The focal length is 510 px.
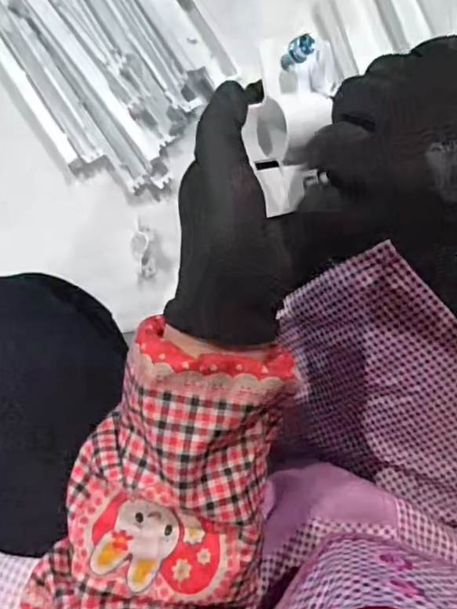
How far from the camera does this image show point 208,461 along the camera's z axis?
0.258 metres

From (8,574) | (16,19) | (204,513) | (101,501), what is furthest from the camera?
(16,19)

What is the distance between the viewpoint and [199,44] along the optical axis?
768 mm

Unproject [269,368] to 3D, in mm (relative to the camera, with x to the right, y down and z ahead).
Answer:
(21, 33, 258)

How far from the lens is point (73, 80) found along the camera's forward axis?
778 millimetres

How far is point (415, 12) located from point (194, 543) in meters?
0.855

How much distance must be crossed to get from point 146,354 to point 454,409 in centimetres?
23.4

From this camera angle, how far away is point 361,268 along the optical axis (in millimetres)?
346

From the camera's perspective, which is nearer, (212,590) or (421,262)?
(212,590)

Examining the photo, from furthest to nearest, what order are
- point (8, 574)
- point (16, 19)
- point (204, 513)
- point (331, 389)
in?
point (16, 19) → point (331, 389) → point (8, 574) → point (204, 513)

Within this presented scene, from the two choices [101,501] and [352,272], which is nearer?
[101,501]

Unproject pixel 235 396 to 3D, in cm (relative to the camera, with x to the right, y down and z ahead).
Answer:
(0.4, 4.6, 25.3)

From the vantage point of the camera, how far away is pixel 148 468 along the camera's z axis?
10.16 inches

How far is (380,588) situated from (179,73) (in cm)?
74.1

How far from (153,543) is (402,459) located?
20.5 cm

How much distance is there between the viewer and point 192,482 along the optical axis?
24.9 centimetres

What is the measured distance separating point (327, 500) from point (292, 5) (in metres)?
0.752

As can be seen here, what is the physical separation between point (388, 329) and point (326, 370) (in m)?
0.063

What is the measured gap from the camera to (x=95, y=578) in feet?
0.846

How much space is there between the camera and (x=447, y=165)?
0.207 metres

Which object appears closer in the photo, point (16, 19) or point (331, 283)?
point (331, 283)

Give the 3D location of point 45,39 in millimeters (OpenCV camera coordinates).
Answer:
(-271, -393, 775)

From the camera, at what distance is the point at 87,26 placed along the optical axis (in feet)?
2.557
